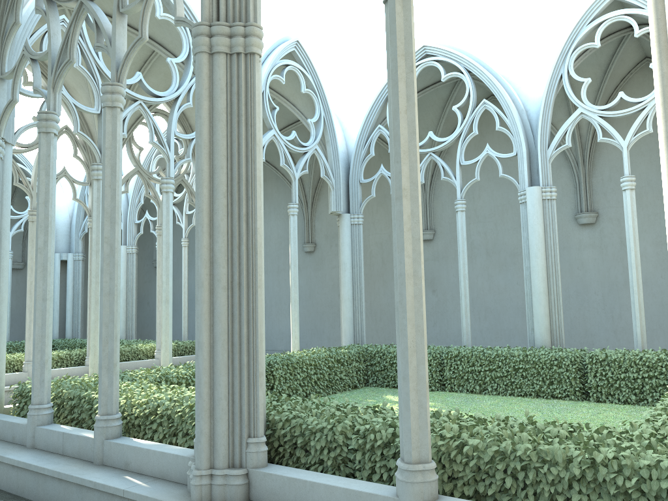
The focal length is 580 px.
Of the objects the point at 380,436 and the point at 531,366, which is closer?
the point at 380,436

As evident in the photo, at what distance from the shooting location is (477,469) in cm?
380

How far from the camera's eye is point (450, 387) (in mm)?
11458

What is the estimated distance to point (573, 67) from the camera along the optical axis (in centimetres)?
1145

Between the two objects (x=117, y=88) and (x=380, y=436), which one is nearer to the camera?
(x=380, y=436)

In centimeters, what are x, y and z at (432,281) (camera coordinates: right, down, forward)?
(299, 94, 1750)

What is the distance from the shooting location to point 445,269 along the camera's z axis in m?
17.3

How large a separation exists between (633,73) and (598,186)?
2934 mm

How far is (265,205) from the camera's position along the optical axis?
21.9 metres

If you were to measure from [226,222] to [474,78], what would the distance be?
1228 cm

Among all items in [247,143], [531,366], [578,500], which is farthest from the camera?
[531,366]

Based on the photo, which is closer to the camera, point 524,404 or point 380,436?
point 380,436

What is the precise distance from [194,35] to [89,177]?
10321 millimetres

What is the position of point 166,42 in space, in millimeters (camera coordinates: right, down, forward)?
(-3267, -4054, 11252)

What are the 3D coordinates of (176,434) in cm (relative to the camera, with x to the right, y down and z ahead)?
(-155, 181, 568)

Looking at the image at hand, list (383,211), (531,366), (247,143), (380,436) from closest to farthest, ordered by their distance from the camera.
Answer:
(380,436)
(247,143)
(531,366)
(383,211)

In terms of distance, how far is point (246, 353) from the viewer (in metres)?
4.42

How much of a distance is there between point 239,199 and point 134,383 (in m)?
3.28

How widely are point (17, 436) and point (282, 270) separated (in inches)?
586

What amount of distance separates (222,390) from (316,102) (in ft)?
33.4

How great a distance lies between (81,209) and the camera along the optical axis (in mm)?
21682

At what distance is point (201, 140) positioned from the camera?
14.9 feet

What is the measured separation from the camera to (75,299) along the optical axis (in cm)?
2139
